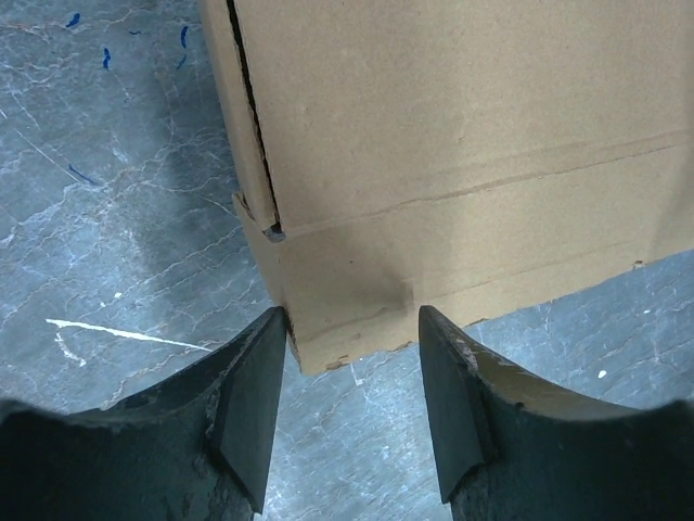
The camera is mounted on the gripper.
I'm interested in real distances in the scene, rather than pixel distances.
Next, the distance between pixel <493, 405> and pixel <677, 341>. 35.1 centimetres.
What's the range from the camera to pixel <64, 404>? 18.3 centimetres.
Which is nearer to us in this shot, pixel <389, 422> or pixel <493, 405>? Pixel <493, 405>.
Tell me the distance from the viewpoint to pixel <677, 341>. 33.0 centimetres.
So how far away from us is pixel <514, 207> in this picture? 14.6 centimetres.
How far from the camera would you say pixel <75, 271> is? 16.7 centimetres.
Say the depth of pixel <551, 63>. 12.8 centimetres.
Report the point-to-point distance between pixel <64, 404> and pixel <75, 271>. 6.3 centimetres.
